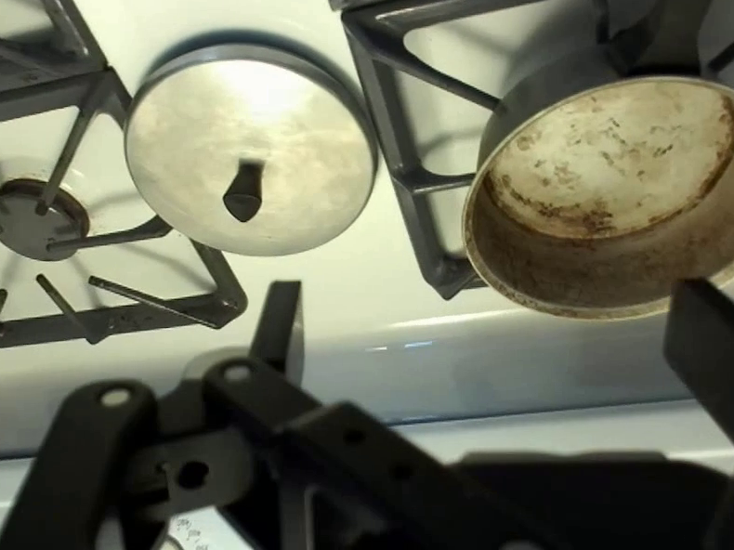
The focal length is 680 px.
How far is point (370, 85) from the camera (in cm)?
39.9
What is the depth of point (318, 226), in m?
0.450
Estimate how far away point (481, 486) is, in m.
0.082
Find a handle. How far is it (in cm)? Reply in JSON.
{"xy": [243, 193], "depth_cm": 39.0}
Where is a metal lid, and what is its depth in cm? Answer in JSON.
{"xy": [252, 156], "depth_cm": 41.1}
